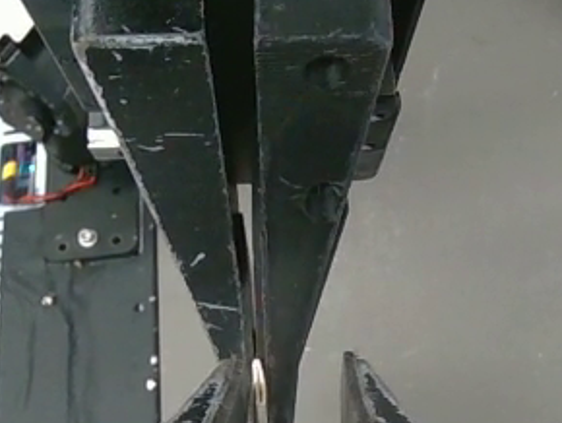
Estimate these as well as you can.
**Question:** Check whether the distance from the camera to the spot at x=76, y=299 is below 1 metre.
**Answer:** yes

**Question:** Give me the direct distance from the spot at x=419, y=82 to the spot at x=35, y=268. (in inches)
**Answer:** 12.5 inches

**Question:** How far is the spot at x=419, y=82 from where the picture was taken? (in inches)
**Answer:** 23.0 inches

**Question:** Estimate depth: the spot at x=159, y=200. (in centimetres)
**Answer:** 15.1 centimetres

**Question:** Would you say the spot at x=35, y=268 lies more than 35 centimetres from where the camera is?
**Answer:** yes

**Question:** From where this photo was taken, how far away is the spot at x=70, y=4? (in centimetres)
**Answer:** 13.2 centimetres

